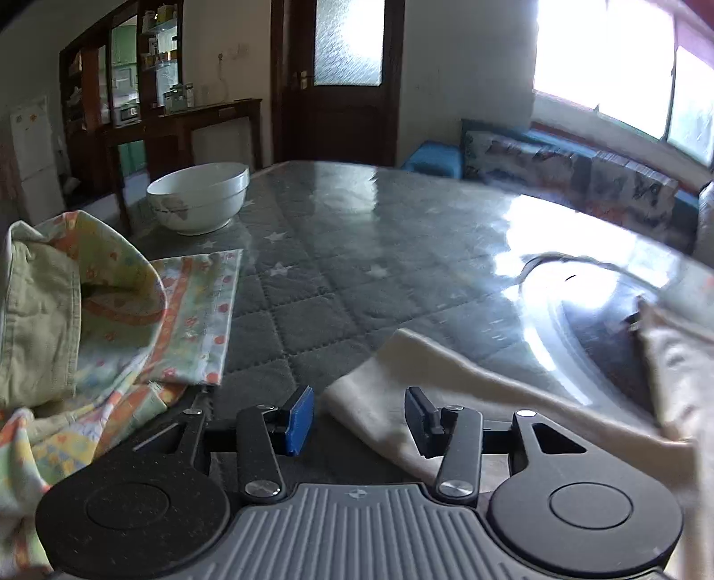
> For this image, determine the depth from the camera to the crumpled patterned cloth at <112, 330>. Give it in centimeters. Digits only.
19.9
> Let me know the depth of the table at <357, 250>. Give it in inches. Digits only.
12.8
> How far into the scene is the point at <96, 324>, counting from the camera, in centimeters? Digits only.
20.1
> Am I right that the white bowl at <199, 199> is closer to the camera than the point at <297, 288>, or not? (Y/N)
N
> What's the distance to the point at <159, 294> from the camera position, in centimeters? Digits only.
21.5
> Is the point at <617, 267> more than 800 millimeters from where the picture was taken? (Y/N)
N
